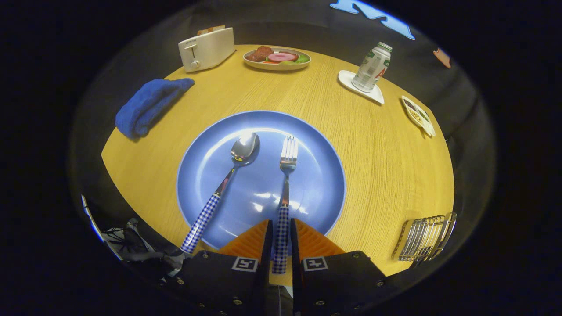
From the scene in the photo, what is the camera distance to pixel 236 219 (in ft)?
0.499

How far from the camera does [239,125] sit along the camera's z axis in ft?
0.631

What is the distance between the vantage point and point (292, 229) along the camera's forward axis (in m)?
0.123

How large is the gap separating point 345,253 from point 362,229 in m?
0.125

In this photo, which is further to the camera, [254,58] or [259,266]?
[254,58]

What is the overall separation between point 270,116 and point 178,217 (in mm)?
218

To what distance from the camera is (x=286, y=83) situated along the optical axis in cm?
27.1

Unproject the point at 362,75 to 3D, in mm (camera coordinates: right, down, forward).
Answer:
(193, -252, 253)

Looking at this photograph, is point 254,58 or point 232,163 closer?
point 232,163

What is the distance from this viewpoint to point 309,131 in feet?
0.634

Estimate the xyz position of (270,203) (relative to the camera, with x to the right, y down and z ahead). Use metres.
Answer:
(-0.016, 0.055, 0.167)

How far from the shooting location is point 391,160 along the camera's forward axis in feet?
0.688

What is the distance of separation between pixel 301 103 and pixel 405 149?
0.247 meters

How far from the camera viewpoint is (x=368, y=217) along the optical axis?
170 mm

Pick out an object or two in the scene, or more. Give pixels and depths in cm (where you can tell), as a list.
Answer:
- folded blue cloth (147, 105)
- fork (288, 160): 18.7 cm
- blue plate (327, 176): 17.8 cm
- bottle (372, 66)
- wire cutlery holder (425, 239)
- small snack dish (419, 115)

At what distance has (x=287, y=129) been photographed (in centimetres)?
20.2

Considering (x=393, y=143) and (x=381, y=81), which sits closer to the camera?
(x=393, y=143)

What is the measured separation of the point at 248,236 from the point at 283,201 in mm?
66
